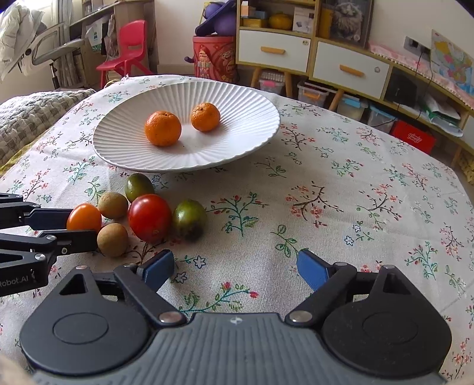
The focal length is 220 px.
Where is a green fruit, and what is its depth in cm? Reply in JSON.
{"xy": [190, 217], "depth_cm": 15.4}
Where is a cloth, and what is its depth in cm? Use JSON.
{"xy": [333, 186], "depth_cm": 21.8}
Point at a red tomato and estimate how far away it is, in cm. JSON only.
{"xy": [148, 213], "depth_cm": 14.9}
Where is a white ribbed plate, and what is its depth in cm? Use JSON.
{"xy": [249, 116], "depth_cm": 25.0}
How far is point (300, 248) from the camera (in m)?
0.167
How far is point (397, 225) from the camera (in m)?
0.185
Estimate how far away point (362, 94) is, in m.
0.857
